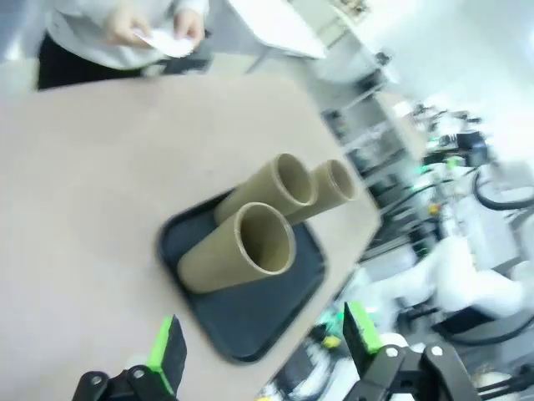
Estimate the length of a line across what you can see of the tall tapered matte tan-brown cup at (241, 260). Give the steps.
Physical size ≈ 7.5 cm
Edges: (216, 229), (257, 279)
Apparent size = √((257 - 216)² + (279 - 229)²) = 65 px
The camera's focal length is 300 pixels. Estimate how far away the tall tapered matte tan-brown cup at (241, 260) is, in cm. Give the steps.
Distance = focal length × physical size / apparent size = 300 × 7.5 / 65 = 34.6 cm
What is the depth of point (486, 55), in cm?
344.3
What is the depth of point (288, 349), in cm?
49.8
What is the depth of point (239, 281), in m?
0.351
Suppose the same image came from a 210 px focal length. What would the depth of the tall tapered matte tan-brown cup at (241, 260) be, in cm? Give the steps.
Distance = focal length × physical size / apparent size = 210 × 7.5 / 65 = 24.2 cm
